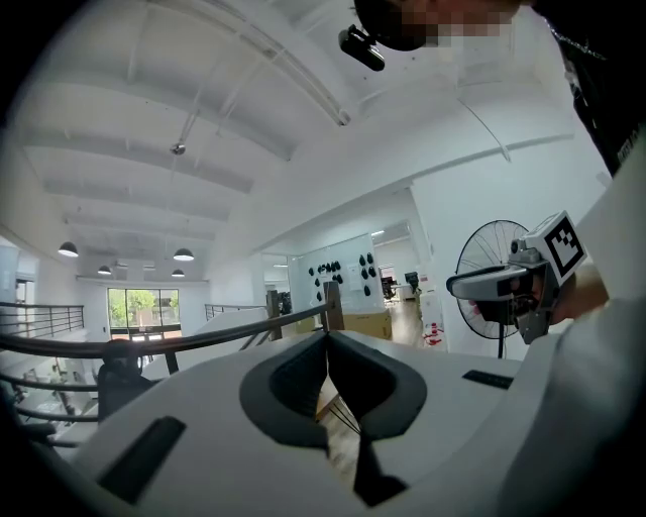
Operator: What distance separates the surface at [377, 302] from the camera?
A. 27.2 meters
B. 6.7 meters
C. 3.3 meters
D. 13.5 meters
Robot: C. 3.3 meters
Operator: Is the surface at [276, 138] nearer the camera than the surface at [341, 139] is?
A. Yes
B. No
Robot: B. No
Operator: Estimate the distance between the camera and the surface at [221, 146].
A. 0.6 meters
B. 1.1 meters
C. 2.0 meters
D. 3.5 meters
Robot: C. 2.0 meters
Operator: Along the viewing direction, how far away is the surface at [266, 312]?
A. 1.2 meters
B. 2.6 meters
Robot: B. 2.6 meters
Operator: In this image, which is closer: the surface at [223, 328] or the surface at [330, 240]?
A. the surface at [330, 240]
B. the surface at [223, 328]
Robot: B. the surface at [223, 328]
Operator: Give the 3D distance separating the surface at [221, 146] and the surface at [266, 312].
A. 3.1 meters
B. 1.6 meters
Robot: A. 3.1 meters
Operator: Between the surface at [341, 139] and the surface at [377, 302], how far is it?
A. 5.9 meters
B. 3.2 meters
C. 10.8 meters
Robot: B. 3.2 meters
